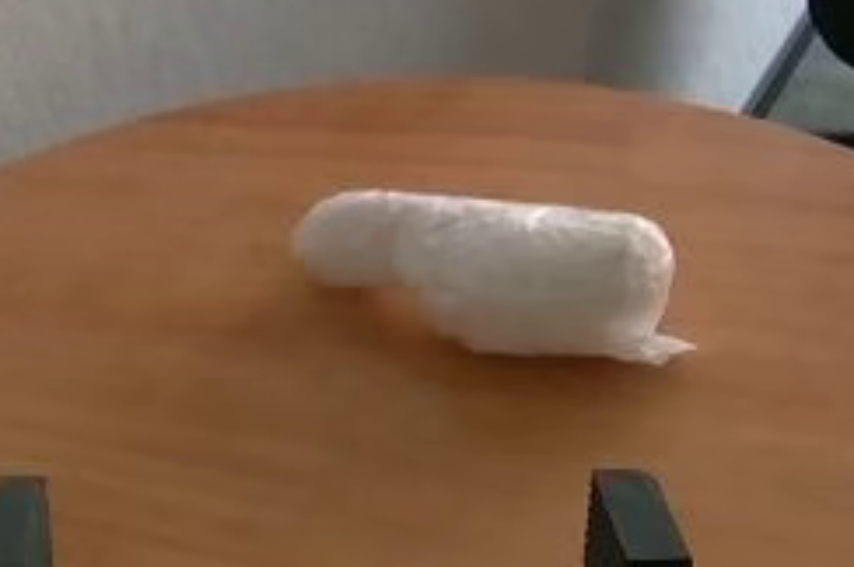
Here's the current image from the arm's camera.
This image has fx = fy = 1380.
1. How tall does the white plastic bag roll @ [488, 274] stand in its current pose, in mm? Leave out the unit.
44
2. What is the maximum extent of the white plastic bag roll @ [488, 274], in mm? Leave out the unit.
122
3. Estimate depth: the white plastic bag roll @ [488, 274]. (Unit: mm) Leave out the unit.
418
